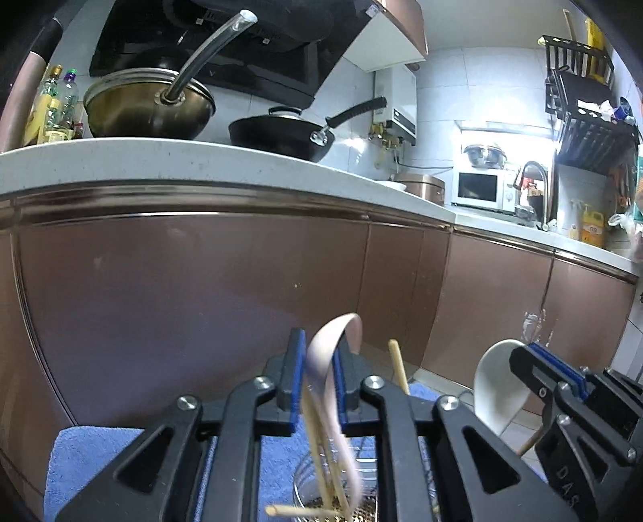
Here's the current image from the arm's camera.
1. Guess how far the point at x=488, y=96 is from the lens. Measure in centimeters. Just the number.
101.4
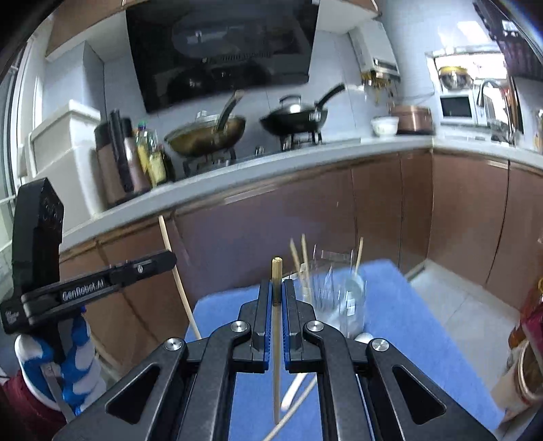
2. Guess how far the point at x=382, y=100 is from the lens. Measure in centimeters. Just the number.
125.8
